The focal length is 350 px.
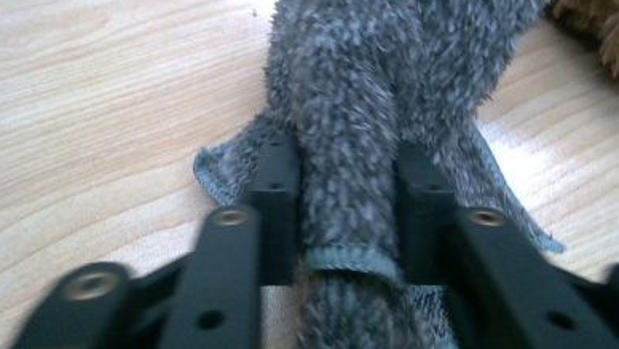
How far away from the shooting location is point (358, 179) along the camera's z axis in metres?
0.083

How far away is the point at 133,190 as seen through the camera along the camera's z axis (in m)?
0.137

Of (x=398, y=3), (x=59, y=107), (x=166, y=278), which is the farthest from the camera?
(x=59, y=107)

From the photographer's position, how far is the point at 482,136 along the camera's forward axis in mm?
139

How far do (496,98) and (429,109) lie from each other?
0.071 metres

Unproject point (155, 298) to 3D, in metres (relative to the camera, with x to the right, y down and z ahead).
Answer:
(-0.029, 0.024, 0.066)

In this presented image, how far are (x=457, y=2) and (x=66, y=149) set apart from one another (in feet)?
0.517

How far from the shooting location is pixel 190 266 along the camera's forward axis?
60 mm

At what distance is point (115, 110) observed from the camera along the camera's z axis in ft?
0.509

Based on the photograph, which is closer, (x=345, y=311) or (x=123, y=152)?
(x=345, y=311)

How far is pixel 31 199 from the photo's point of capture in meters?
0.137

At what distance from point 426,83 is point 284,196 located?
0.057 meters

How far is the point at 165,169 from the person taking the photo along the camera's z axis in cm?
14.1

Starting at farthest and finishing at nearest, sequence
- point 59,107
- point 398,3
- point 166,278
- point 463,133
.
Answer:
1. point 59,107
2. point 463,133
3. point 398,3
4. point 166,278

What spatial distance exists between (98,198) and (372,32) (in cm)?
11.9

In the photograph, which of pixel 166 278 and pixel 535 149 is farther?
pixel 535 149

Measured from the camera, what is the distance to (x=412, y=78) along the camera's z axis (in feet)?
0.319

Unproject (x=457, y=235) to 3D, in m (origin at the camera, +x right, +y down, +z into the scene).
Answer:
(0.030, 0.012, 0.069)

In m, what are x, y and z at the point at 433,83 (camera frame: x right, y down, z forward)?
(0.037, -0.027, 0.101)

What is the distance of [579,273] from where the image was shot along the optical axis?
0.375 ft

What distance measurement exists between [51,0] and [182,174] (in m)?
0.141

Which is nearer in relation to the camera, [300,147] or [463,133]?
[300,147]

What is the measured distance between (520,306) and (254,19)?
0.571ft
